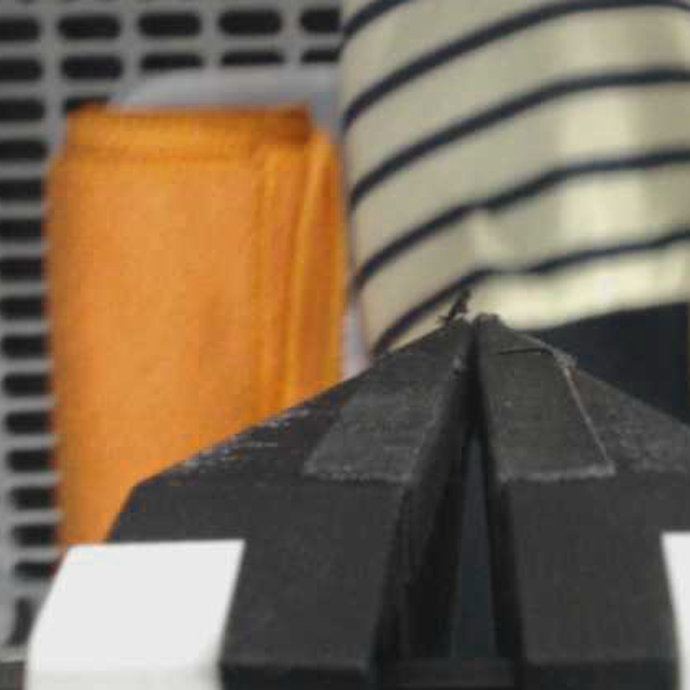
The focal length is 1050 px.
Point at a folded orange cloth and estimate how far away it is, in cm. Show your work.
Location: (188, 321)
Edge pixels: (48, 313), (344, 298)
Span in pixels = √((344 − 48)² + (313 − 298)²) = 296 px
Physical span ≈ 8.6 cm
Distance = focal length × physical span / span in pixels = 1050 × 8.6 / 296 = 30.5 cm
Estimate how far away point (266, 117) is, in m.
0.284
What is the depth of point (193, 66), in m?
0.385
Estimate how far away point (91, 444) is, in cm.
29.8
